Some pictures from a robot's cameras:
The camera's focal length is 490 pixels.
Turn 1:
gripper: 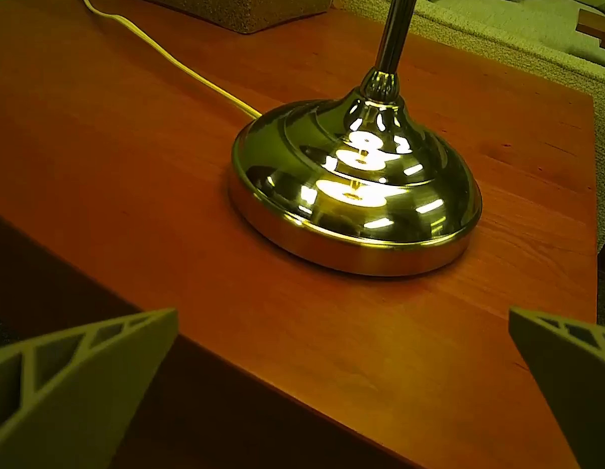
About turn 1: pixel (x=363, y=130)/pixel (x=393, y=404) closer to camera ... Pixel (x=393, y=404)
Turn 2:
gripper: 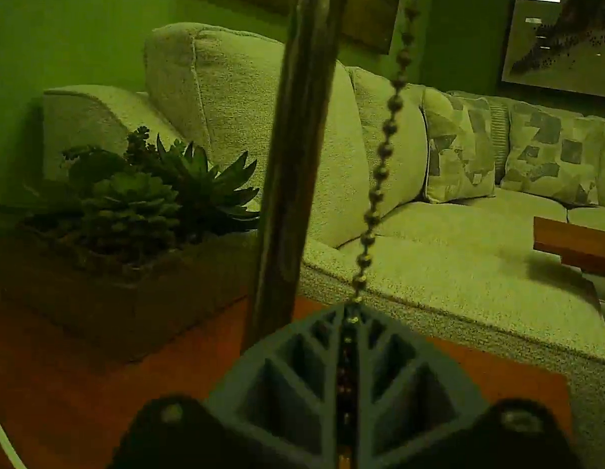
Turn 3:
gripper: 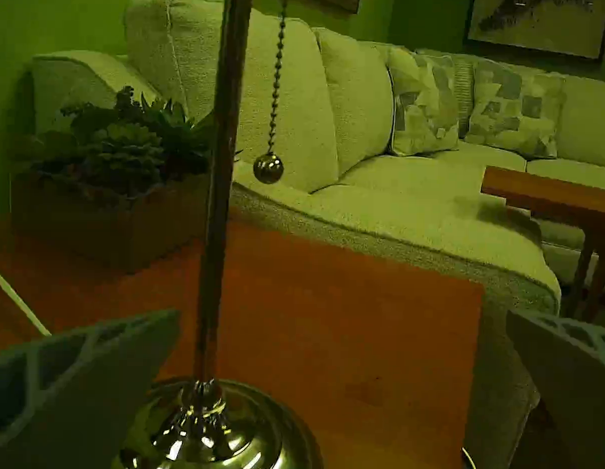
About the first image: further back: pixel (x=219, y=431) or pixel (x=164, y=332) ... Pixel (x=219, y=431)
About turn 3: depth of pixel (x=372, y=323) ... 50 cm
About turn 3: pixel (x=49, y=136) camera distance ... 58 cm
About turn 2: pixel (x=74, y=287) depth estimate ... 45 cm
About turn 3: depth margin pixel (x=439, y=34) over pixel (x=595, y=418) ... 269 cm
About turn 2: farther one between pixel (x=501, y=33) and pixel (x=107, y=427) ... Pixel (x=501, y=33)
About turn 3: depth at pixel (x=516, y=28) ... 255 cm
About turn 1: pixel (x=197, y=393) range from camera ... 21 cm
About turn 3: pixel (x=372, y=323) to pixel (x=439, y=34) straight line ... 270 cm
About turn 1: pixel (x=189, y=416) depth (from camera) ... 23 cm
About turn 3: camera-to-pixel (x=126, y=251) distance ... 54 cm
